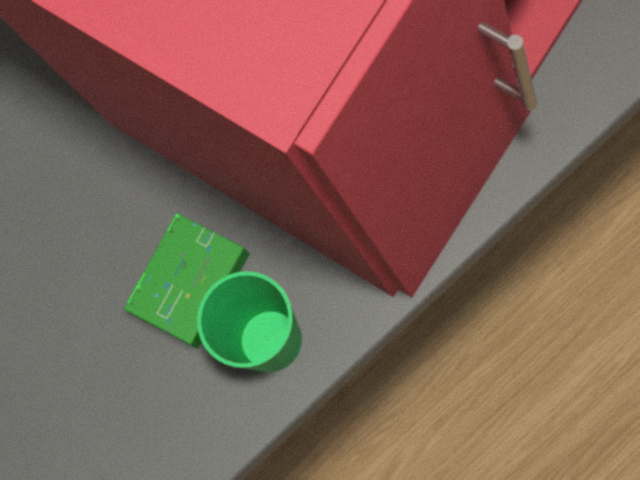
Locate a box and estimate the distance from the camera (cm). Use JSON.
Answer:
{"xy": [183, 277], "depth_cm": 163.3}

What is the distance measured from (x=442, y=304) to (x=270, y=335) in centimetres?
68.8

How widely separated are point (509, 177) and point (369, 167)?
36.5cm

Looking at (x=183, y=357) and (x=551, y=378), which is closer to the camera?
(x=183, y=357)

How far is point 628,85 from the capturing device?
5.342 feet

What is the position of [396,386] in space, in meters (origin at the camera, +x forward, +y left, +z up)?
(2.282, -0.092, -0.176)

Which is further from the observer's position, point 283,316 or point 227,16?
point 283,316

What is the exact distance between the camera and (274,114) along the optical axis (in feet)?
3.84

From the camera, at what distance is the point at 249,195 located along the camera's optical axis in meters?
1.55

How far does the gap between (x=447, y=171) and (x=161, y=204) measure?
0.31 metres

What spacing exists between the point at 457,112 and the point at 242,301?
287mm

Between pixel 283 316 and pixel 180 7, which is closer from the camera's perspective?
pixel 180 7

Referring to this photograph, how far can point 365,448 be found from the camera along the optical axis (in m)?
2.27

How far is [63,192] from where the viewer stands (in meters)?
1.70

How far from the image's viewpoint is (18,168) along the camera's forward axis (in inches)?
67.35

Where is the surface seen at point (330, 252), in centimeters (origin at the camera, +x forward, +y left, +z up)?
(158.6, -0.9, -1.0)

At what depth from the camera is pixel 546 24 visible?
64.53 inches

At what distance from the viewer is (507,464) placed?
2.24m
